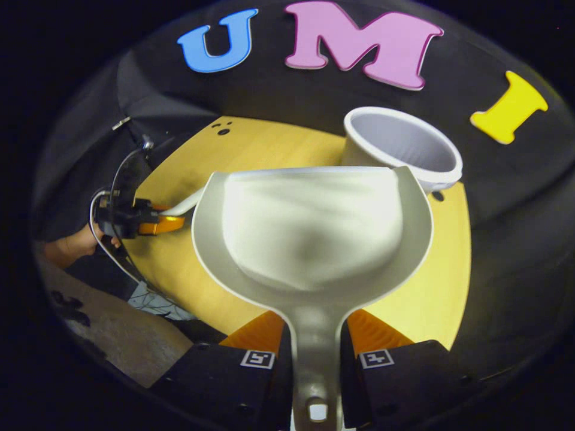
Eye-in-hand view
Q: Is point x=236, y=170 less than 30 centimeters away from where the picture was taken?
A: No
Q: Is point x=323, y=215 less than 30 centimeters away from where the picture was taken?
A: Yes
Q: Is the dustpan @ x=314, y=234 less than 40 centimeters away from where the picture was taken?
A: Yes
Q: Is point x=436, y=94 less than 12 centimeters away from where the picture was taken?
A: No
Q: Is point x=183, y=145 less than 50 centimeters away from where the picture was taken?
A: No
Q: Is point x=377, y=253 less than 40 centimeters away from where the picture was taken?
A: Yes
